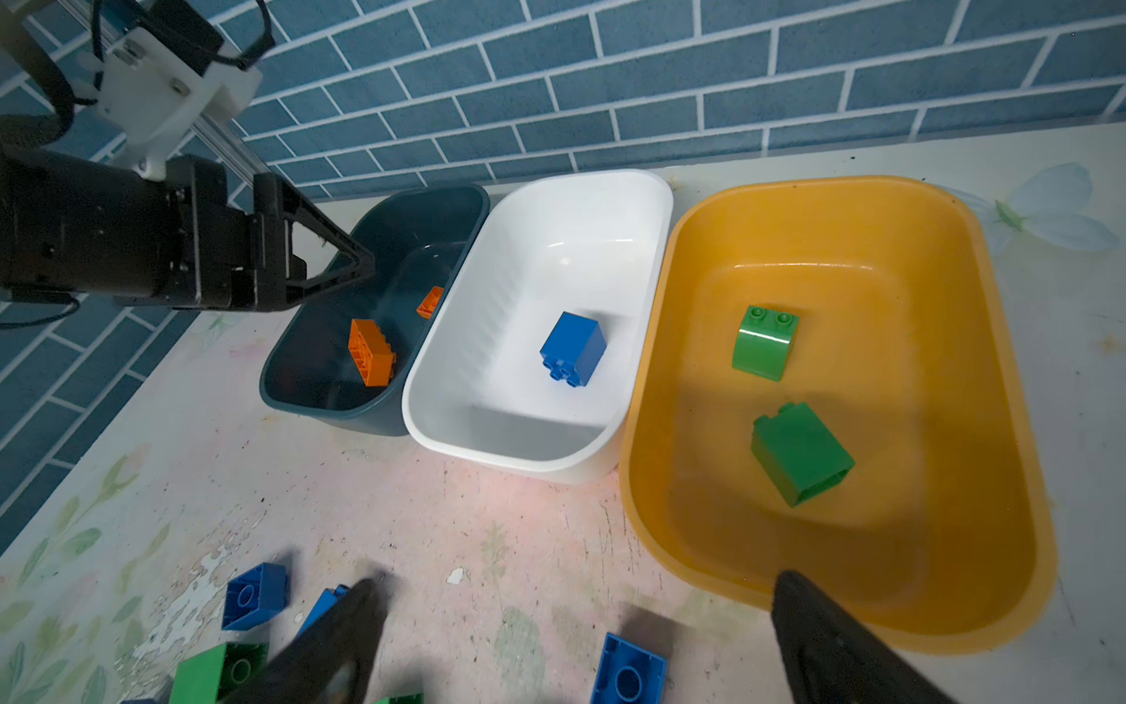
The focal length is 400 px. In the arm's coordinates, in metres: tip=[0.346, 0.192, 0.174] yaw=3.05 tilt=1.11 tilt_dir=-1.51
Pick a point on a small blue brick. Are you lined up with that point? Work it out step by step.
Small blue brick: pixel (572, 350)
Where the gripper would land, going straight down: (658, 636)
Error right in the picture ≈ -0.034 m
Error up in the picture ≈ 0.166 m
Picture right, in the arm's axes = (cos(yaw), sin(yaw)) = (cos(3.05), sin(3.05)) = (-0.996, 0.091)
Picture up, in the arm's axes = (-sin(yaw), cos(yaw)) = (-0.091, -0.996)
Move = error right × picture right + error up × picture up = -0.034 × (-0.996, 0.091) + 0.166 × (-0.091, -0.996) = (0.019, -0.168) m
Goal = tip + move = (0.346, 0.192) + (0.019, -0.168) = (0.365, 0.024) m
Distance to move = √(0.019² + (-0.168)²) = 0.169 m
Lined up (within 0.02 m)? 0.169 ≥ 0.02, so no
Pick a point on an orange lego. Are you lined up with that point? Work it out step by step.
Orange lego: pixel (369, 348)
Where the gripper would land, going straight down: (658, 636)
Error right in the picture ≈ -0.235 m
Error up in the picture ≈ 0.219 m
Picture right, in the arm's axes = (cos(yaw), sin(yaw)) = (cos(3.05), sin(3.05)) = (-0.996, 0.091)
Picture up, in the arm's axes = (-sin(yaw), cos(yaw)) = (-0.091, -0.996)
Move = error right × picture right + error up × picture up = -0.235 × (-0.996, 0.091) + 0.219 × (-0.091, -0.996) = (0.214, -0.240) m
Goal = tip + move = (0.346, 0.192) + (0.214, -0.240) = (0.560, -0.048) m
Distance to move = √(0.214² + (-0.240)²) = 0.322 m
Lined up (within 0.02 m)? 0.322 ≥ 0.02, so no
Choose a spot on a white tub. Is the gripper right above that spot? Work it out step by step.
White tub: pixel (569, 247)
Where the gripper would land, going straight down: (658, 636)
Error right in the picture ≈ -0.043 m
Error up in the picture ≈ 0.304 m
Picture right, in the arm's axes = (cos(yaw), sin(yaw)) = (cos(3.05), sin(3.05)) = (-0.996, 0.091)
Picture up, in the arm's axes = (-sin(yaw), cos(yaw)) = (-0.091, -0.996)
Move = error right × picture right + error up × picture up = -0.043 × (-0.996, 0.091) + 0.304 × (-0.091, -0.996) = (0.015, -0.307) m
Goal = tip + move = (0.346, 0.192) + (0.015, -0.307) = (0.361, -0.115) m
Distance to move = √(0.015² + (-0.307)²) = 0.307 m
Lined up (within 0.02 m)? 0.307 ≥ 0.02, so no
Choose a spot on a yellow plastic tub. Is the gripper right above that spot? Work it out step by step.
Yellow plastic tub: pixel (924, 544)
Where the gripper would land, going straight down: (658, 636)
Error right in the picture ≈ 0.142 m
Error up in the picture ≈ 0.033 m
Picture right, in the arm's axes = (cos(yaw), sin(yaw)) = (cos(3.05), sin(3.05)) = (-0.996, 0.091)
Picture up, in the arm's axes = (-sin(yaw), cos(yaw)) = (-0.091, -0.996)
Move = error right × picture right + error up × picture up = 0.142 × (-0.996, 0.091) + 0.033 × (-0.091, -0.996) = (-0.144, -0.020) m
Goal = tip + move = (0.346, 0.192) + (-0.144, -0.020) = (0.202, 0.172) m
Distance to move = √((-0.144)² + (-0.020)²) = 0.145 m
Lined up (within 0.02 m)? 0.145 ≥ 0.02, so no
